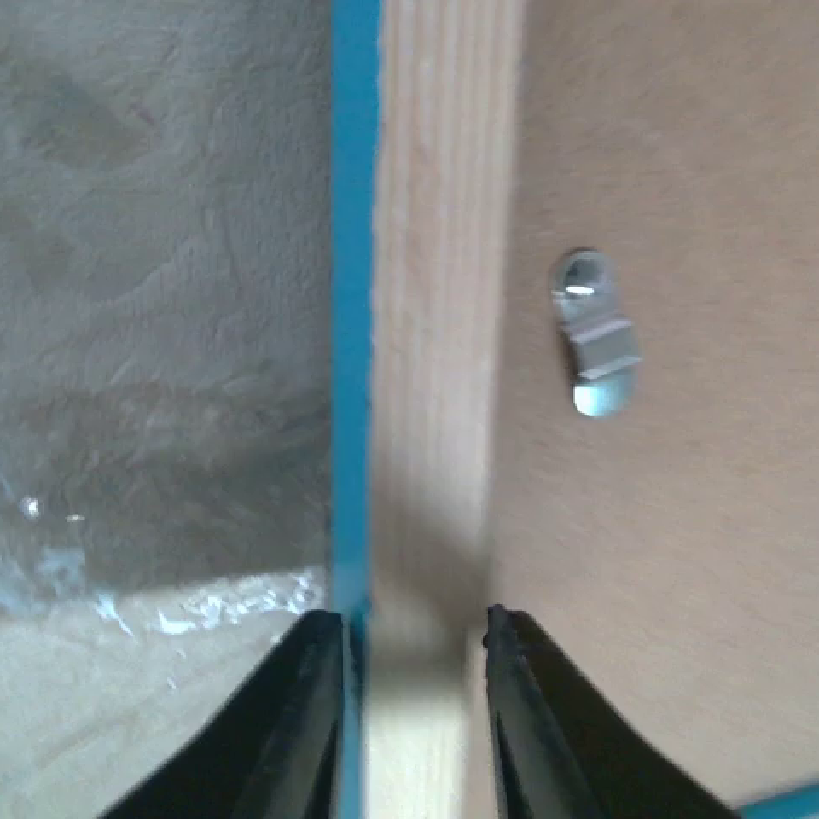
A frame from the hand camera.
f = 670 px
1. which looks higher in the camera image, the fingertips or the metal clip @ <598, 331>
In the camera image, the metal clip @ <598, 331> appears higher than the fingertips.
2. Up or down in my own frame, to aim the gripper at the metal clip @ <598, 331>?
Go up.
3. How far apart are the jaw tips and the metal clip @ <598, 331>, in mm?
52 mm away.
